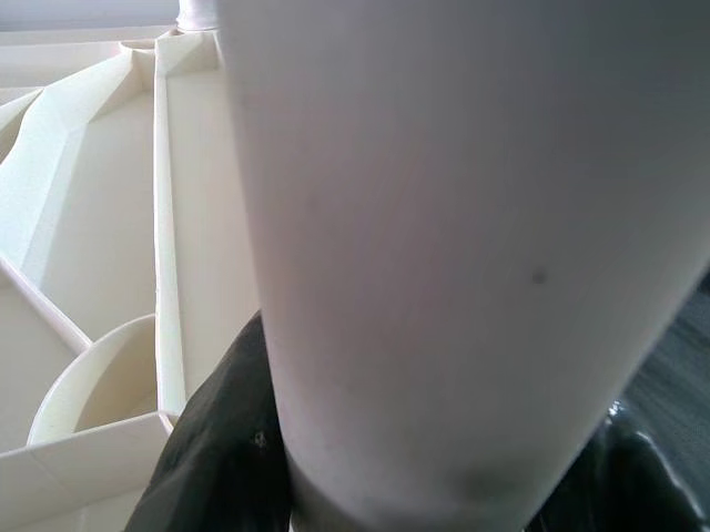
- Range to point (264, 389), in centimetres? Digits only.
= 6.1
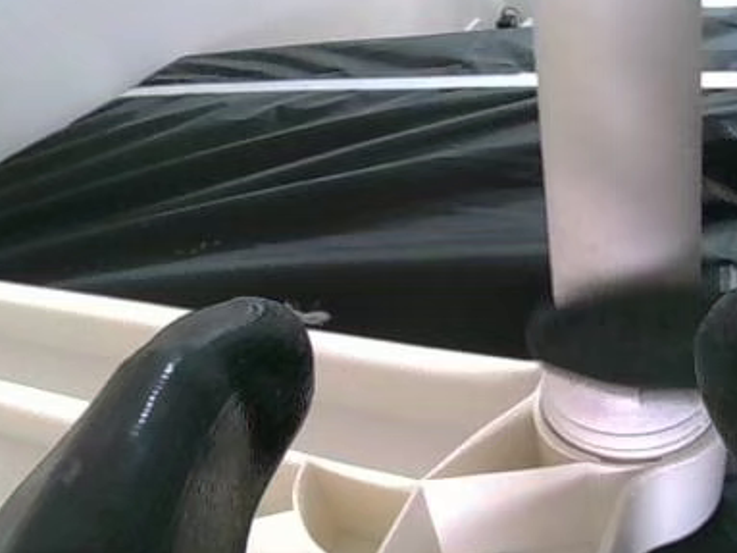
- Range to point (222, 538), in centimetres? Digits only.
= 7.2
